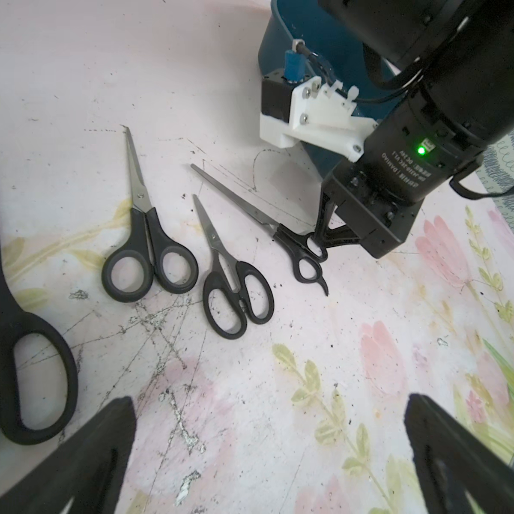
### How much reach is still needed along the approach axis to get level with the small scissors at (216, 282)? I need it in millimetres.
130 mm

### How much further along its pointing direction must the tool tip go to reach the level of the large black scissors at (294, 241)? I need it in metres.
0.190 m

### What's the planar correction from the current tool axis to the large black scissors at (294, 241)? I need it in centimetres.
right by 2.3 cm and down by 3.1 cm

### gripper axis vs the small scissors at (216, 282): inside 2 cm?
no

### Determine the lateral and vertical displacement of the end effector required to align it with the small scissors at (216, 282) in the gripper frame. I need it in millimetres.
left by 42 mm and down by 36 mm

